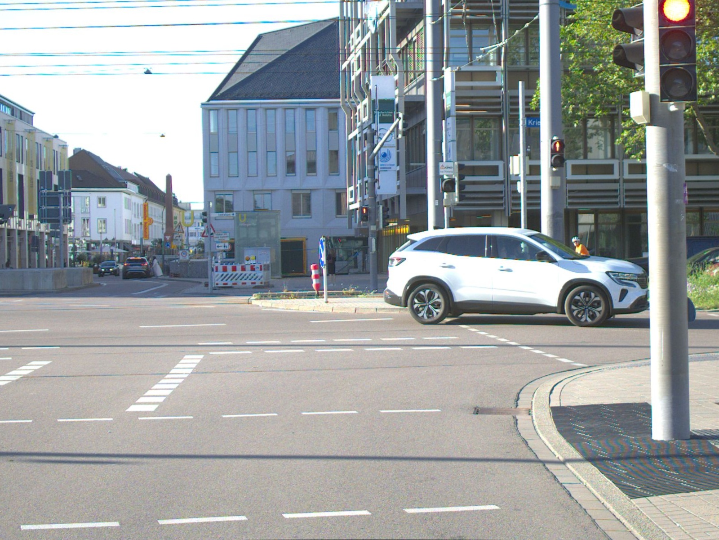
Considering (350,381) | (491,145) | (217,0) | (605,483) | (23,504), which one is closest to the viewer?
(23,504)

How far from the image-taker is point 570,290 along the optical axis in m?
25.2

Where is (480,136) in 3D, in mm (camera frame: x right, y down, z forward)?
(5677, -6247, 72331)

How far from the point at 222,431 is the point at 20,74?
2610 centimetres

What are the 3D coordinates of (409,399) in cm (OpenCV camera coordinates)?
(47, 122, 1467)

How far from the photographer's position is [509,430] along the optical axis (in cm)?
1236

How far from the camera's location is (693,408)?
1358 cm

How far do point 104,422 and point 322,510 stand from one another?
4488 millimetres

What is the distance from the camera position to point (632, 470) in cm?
1023

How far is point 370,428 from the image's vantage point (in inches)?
493

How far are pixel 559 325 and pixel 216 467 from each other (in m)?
15.7

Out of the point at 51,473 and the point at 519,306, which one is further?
the point at 519,306

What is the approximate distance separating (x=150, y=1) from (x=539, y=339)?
1485 cm

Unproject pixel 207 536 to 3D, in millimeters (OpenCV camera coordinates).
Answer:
(-789, 1372, 8002)

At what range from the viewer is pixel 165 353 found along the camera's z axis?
67.1ft

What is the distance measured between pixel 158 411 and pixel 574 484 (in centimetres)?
500

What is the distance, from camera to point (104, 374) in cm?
1763

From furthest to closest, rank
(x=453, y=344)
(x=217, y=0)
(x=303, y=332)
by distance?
(x=217, y=0) → (x=303, y=332) → (x=453, y=344)

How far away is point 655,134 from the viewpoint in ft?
207

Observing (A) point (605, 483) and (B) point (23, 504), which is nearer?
(B) point (23, 504)

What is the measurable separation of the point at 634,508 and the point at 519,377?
815 centimetres

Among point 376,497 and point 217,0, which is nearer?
point 376,497

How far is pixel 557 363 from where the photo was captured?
1893 centimetres
